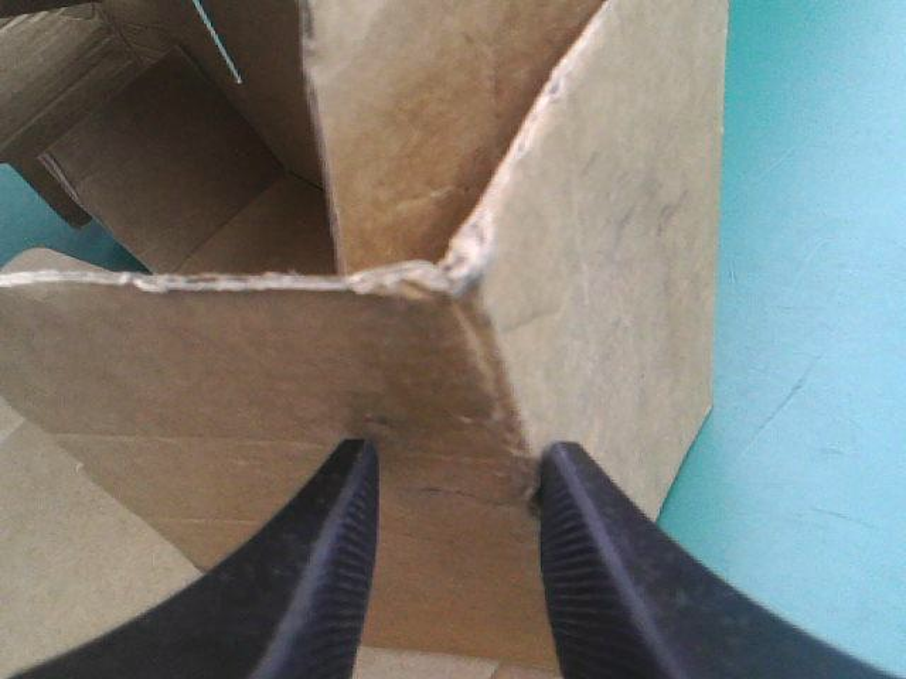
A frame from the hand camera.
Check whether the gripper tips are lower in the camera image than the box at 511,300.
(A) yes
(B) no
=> A
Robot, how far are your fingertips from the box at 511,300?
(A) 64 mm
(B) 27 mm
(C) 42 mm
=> C
